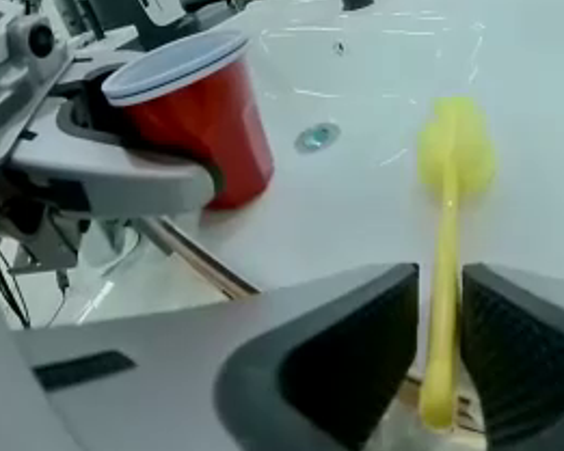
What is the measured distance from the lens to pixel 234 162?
0.17m

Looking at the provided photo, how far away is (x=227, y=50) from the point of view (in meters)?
0.13

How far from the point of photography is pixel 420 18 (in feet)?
0.93

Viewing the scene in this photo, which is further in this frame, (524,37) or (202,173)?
(524,37)

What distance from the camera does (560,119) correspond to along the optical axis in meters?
0.12

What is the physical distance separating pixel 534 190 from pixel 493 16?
229 millimetres

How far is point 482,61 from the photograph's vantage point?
0.19 metres

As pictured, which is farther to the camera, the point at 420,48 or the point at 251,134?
the point at 420,48

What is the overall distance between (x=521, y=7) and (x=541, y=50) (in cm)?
9.7

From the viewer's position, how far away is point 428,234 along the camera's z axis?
146 mm

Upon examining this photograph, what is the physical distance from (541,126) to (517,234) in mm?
73

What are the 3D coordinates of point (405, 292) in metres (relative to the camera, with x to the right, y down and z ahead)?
(0.037, 0.023, 0.104)

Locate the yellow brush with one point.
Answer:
(448, 231)

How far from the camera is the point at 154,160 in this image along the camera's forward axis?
151mm

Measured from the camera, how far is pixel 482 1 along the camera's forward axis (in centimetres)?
24.1

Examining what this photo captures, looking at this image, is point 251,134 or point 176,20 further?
point 176,20

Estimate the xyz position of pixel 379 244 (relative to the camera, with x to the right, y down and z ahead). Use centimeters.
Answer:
(4.4, 1.1, 15.5)

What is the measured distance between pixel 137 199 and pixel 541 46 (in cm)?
27.7
